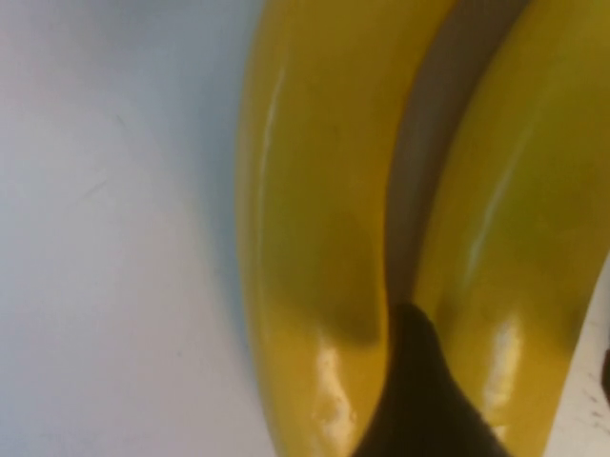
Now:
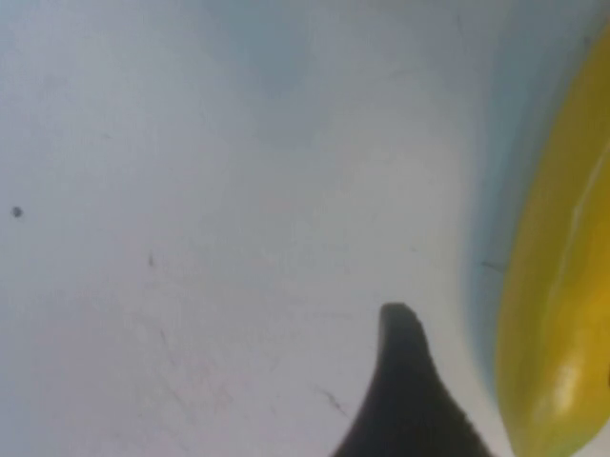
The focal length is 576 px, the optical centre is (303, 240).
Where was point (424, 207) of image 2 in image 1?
[168, 309]
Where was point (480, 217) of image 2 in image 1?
[224, 301]
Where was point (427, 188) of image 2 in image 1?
[163, 290]
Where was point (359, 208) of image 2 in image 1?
[110, 331]
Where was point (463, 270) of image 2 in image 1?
[231, 357]
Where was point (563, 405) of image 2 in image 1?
out of view
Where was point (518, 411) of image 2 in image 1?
out of view
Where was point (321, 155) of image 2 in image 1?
[53, 292]
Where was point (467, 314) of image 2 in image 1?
[252, 398]
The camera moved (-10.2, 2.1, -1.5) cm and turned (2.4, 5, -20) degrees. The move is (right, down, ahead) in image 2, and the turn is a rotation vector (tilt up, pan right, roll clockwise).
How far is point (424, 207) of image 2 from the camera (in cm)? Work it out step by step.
Match in image 1: (168, 309)
Lens distortion: small
Without the rotation = (168, 309) rotated by (-2.4, -5, 20) degrees = (94, 274)
Parallax in x = 94 - 424 = -330 px
Pixels from centre = 94 - 303 = -209 px
Depth = (focal length × move right - pixels from centre × move ahead) / parallax = (576 × (-10.2) - (-209) × (-1.5)) / (-330) = (-5875.2 - 313.5) / (-330) = -6188.7 / (-330) = 18.8 cm
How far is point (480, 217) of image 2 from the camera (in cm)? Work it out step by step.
Match in image 1: (224, 301)
Lens distortion: small
Without the rotation = (224, 301) rotated by (-2.4, -5, 20) degrees = (152, 286)
Parallax in x = 152 - 480 = -328 px
Pixels from centre = 152 - 303 = -151 px
Depth = (focal length × move right - pixels from centre × move ahead) / parallax = (576 × (-10.2) - (-151) × (-1.5)) / (-328) = (-5875.2 - 226.5) / (-328) = -6101.7 / (-328) = 18.6 cm
